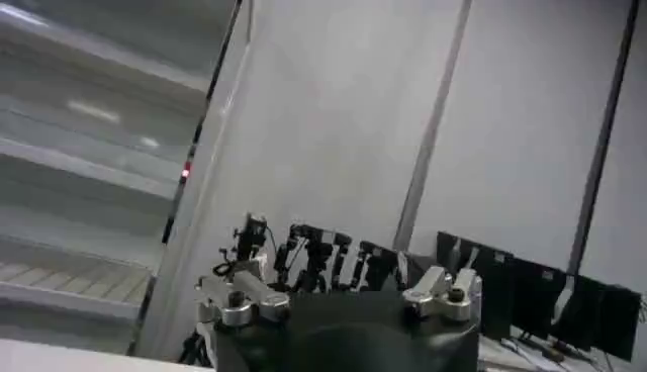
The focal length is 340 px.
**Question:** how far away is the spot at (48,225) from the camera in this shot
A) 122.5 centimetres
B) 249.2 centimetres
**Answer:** A) 122.5 centimetres

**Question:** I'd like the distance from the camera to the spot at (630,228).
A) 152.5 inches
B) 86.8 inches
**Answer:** B) 86.8 inches

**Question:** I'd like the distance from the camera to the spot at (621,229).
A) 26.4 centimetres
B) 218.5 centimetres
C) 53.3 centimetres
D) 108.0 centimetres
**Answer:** B) 218.5 centimetres

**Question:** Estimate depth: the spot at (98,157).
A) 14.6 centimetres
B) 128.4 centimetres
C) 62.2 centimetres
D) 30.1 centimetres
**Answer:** B) 128.4 centimetres

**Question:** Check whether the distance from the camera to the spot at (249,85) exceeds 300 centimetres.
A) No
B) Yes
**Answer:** A) No

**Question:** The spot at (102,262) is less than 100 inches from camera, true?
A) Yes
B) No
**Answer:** A) Yes

